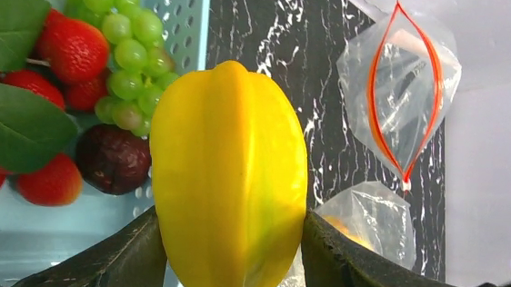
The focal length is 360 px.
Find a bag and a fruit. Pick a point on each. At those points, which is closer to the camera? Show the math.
Bag: pixel (400, 68), depth ≈ 58.4 cm
Fruit: pixel (55, 185), depth ≈ 21.4 cm
Depths: 21.4 < 58.4
Closer: fruit
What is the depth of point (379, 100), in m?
0.56
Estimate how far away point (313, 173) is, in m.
0.44
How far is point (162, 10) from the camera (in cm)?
27.5
